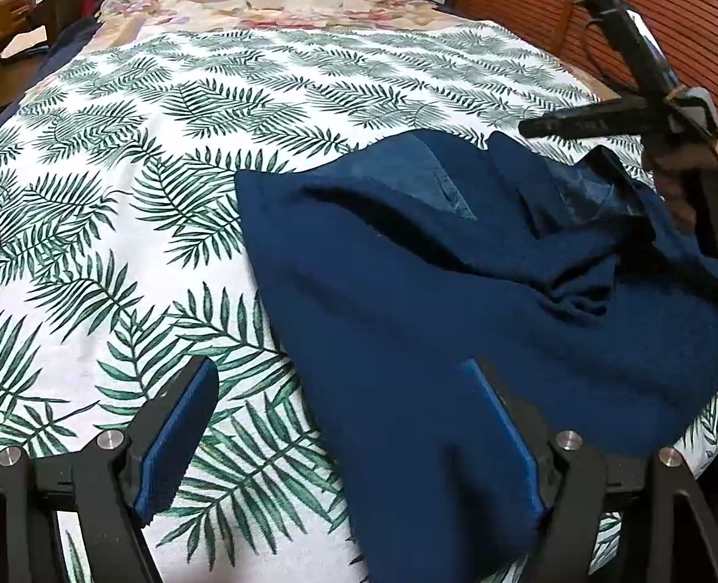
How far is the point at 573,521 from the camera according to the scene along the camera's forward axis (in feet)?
0.177

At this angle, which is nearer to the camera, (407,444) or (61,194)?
(407,444)

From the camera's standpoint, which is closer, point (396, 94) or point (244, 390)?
point (244, 390)

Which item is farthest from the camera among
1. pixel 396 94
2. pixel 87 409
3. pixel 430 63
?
pixel 430 63

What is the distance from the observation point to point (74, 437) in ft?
0.490

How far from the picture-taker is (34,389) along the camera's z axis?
0.527 feet

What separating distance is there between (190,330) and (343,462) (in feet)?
0.392

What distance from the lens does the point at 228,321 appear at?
0.222 meters

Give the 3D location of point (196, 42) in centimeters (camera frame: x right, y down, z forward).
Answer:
(-34.0, -52.3, 64.2)

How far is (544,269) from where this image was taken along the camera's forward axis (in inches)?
9.58

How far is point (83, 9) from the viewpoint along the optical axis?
813mm

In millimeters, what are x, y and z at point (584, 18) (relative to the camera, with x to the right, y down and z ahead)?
(699, -801, 802)

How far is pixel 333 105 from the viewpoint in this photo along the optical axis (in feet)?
1.534

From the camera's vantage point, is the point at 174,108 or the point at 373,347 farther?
the point at 174,108

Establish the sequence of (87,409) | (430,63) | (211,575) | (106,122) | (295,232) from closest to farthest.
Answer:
(211,575)
(87,409)
(295,232)
(106,122)
(430,63)

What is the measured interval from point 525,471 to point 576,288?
207mm

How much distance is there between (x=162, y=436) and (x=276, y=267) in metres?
0.167

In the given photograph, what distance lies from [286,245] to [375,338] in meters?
0.088

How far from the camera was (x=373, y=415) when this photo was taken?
0.575 ft

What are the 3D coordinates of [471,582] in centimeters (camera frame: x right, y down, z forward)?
(4.7, 11.9, 12.0)

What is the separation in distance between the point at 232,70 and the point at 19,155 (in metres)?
0.346

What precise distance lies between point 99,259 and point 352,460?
221mm

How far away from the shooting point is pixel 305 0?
1072 millimetres
